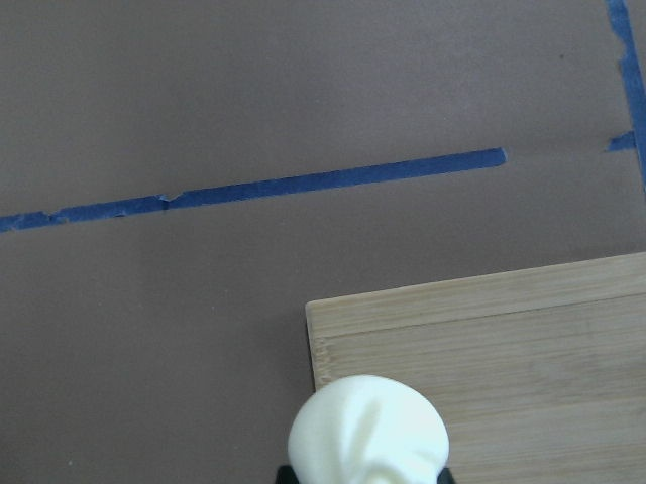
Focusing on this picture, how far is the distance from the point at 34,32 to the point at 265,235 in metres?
0.213

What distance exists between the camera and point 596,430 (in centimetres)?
21.9

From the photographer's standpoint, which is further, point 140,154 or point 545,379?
point 140,154

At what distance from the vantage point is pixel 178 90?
29.0 centimetres

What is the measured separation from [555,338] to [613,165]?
0.100 m

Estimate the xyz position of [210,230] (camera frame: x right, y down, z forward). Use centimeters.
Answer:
(-6.7, -0.6, 27.6)

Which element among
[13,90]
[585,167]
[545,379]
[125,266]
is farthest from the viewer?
[13,90]

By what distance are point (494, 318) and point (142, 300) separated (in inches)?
7.74

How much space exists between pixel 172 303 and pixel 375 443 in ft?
0.573

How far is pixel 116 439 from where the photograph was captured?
26.7 centimetres

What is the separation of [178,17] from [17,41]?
0.113m

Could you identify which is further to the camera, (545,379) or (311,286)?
(311,286)

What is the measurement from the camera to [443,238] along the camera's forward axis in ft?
0.844

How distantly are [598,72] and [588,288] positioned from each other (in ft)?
0.402

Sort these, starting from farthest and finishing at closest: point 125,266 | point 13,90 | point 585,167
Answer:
point 13,90 → point 125,266 → point 585,167

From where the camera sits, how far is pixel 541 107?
259mm

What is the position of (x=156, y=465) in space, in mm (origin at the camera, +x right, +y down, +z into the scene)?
(-94, 127, 262)

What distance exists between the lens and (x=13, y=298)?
0.941 ft

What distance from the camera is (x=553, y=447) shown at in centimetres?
22.1

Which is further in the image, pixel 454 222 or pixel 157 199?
pixel 157 199

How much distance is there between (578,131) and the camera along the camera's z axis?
25.5 centimetres

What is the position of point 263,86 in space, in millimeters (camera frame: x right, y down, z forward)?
(-37, -94, 283)

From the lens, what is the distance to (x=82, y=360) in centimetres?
27.6
